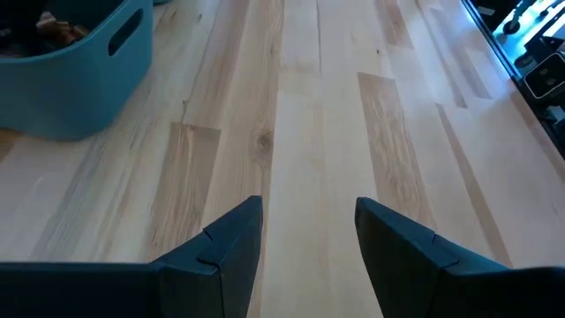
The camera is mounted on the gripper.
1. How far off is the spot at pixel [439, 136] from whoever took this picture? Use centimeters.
Roughly 28.7 cm.
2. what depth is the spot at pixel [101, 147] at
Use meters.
Roughly 0.203 m.
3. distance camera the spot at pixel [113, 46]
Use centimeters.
Roughly 18.7 cm.
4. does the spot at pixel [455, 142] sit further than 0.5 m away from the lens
Nope.
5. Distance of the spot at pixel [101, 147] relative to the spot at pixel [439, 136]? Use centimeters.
Roughly 29.9 cm.
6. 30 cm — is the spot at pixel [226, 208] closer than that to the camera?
Yep.
